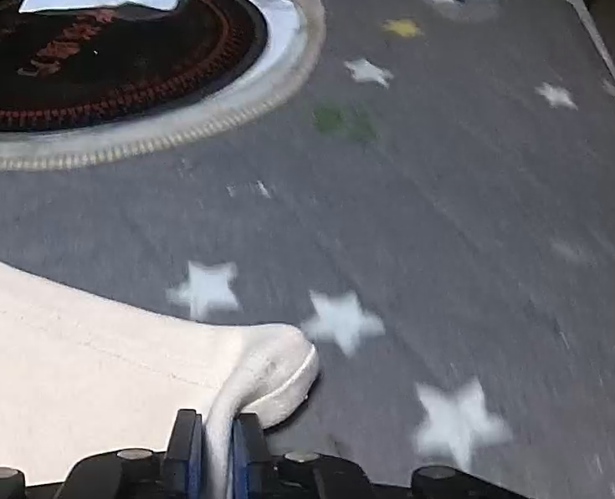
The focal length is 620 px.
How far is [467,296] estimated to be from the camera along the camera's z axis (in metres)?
0.22

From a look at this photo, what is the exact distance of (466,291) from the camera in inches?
8.69

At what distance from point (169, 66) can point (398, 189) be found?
6.03 inches

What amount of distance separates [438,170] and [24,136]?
0.19 m

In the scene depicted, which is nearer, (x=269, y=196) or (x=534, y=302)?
(x=534, y=302)

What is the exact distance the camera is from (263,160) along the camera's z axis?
26.5 centimetres

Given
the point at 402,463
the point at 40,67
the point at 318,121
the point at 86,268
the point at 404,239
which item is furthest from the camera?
the point at 40,67

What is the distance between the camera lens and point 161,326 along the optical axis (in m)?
0.17

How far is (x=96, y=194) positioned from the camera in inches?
9.47

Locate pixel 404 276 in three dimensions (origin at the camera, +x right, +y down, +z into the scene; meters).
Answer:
(0.035, 0.009, 0.223)

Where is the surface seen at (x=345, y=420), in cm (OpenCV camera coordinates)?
(1.2, 5.0, 17.8)

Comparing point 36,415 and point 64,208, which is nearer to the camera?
point 36,415

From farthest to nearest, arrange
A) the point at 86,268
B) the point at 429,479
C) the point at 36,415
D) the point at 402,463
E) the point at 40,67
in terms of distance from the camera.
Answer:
1. the point at 40,67
2. the point at 86,268
3. the point at 402,463
4. the point at 36,415
5. the point at 429,479

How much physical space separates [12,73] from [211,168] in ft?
0.52

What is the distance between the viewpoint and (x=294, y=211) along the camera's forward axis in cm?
24.2

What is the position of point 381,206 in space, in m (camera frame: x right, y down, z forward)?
(0.030, -0.018, 0.250)

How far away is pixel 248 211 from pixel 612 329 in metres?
0.15

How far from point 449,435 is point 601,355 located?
0.07 meters

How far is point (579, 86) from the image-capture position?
13.93 inches

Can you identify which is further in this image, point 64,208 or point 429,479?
point 64,208

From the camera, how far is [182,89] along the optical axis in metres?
0.31

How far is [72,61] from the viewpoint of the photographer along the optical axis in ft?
1.08

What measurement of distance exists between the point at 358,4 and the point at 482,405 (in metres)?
0.31
